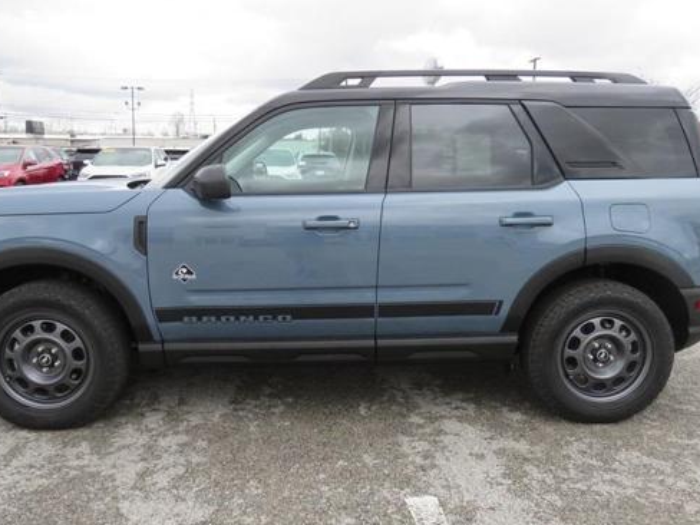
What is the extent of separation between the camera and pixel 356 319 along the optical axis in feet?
9.95

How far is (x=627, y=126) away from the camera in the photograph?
3185 millimetres

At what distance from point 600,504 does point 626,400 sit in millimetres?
856

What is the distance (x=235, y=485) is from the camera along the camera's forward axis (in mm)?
2597

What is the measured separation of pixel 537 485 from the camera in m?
2.68

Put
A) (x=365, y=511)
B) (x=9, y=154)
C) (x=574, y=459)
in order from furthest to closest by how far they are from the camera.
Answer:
1. (x=9, y=154)
2. (x=574, y=459)
3. (x=365, y=511)

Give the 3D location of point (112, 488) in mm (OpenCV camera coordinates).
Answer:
(-1071, 1016, 2558)

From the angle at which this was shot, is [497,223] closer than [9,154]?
Yes

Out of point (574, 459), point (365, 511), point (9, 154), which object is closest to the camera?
point (365, 511)

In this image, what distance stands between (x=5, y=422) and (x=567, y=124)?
11.5ft

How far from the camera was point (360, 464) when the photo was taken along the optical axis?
2.80 meters

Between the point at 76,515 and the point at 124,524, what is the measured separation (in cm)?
22

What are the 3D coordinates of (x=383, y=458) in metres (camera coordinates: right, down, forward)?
(0.16, 0.96, 2.85)

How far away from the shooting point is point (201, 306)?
2.94 metres

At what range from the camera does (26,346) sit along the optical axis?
2969 mm

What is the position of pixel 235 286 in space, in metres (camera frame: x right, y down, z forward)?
(-0.59, 0.12, 2.93)

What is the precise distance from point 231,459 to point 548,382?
1730 millimetres

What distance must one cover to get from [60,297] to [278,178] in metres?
1.29

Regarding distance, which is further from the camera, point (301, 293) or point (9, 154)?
point (9, 154)

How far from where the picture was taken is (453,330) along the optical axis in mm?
3122

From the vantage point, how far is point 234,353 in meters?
3.01

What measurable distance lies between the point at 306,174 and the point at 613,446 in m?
2.13

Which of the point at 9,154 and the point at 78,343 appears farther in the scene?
the point at 9,154
